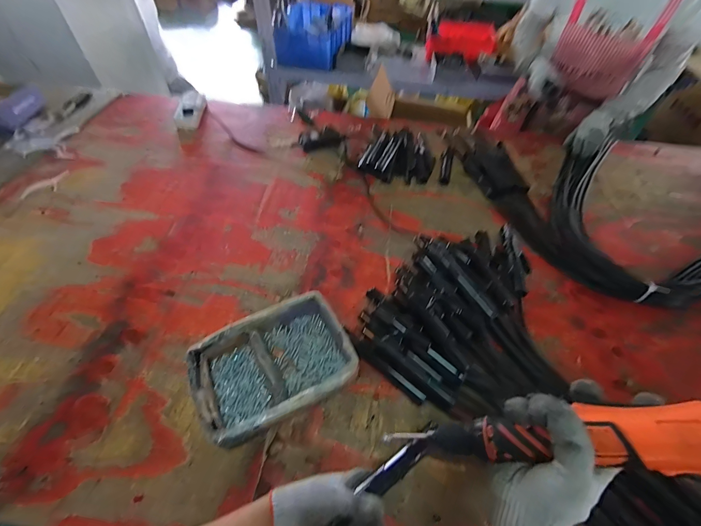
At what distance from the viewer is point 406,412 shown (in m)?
0.555

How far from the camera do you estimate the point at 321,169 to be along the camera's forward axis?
38.76 inches

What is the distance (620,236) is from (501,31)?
5.604ft

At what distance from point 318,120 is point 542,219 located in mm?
778

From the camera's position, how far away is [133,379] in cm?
56.5

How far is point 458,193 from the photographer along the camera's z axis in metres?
0.931

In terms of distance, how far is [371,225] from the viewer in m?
0.833

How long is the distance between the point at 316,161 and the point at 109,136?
2.275 ft

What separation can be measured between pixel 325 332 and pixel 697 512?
60.4 cm

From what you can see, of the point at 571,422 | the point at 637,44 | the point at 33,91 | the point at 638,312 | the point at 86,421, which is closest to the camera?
the point at 571,422

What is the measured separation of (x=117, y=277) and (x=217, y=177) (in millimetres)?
369

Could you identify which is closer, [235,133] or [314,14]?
[235,133]

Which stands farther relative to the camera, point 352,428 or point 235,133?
point 235,133

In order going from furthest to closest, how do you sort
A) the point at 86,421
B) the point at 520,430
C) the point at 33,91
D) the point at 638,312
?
the point at 33,91
the point at 638,312
the point at 86,421
the point at 520,430

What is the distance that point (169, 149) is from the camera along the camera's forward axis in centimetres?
100.4

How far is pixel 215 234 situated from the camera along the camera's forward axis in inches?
30.67

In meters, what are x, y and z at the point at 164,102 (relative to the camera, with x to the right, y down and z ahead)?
(-0.692, -0.596, 1.201)

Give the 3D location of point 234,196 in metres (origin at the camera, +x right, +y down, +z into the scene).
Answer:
(-0.314, -0.180, 0.877)

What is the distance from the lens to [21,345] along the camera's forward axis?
588 millimetres

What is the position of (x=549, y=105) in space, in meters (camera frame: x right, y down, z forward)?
(0.668, -0.529, 1.087)

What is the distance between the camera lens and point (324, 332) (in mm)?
629

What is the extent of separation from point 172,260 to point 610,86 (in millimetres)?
1352

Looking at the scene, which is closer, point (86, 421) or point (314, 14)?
point (86, 421)
